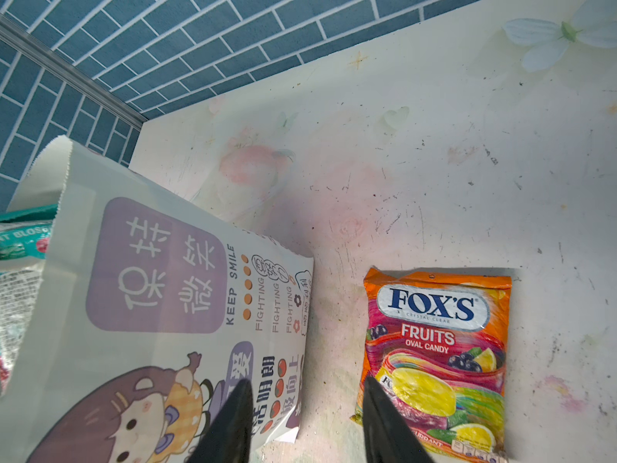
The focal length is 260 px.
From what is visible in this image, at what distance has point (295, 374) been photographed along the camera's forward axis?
0.261 m

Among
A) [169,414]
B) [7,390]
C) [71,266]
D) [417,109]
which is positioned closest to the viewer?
[7,390]

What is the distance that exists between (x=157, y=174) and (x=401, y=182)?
58.1 centimetres

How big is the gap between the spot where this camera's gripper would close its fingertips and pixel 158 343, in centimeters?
10.1

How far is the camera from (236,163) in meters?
0.509

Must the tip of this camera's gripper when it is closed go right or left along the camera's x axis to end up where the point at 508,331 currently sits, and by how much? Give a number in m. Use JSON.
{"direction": "right", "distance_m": 0.178}

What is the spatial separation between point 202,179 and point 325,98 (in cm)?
28.8

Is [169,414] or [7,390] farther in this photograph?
[169,414]

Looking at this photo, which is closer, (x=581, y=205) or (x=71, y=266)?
(x=71, y=266)

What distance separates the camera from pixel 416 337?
24.8cm

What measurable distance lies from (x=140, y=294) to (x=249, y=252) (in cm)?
10.4

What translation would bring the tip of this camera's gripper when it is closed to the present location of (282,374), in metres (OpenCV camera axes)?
(-0.022, 0.073, 0.149)

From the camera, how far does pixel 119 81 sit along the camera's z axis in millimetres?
669

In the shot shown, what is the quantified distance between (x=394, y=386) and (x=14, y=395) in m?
0.253

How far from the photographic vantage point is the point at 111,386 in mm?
125

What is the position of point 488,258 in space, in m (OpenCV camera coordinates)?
(0.185, 0.026, 0.272)

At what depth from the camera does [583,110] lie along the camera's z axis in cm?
27.7

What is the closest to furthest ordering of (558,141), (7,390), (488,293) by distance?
(7,390) < (488,293) < (558,141)

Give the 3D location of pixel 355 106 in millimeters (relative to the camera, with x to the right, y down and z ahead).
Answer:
(73, -181, 416)

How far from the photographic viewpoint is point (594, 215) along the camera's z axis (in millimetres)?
246

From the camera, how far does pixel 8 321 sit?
7.49 inches

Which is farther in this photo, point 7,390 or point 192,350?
point 192,350

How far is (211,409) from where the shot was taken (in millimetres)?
173

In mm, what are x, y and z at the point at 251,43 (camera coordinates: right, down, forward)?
(-110, -336, 511)

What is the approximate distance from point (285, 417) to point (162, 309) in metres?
0.178

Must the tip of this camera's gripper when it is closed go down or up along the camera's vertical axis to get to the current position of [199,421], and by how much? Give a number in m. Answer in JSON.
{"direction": "down", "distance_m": 0.063}

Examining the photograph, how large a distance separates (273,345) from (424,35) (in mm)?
447
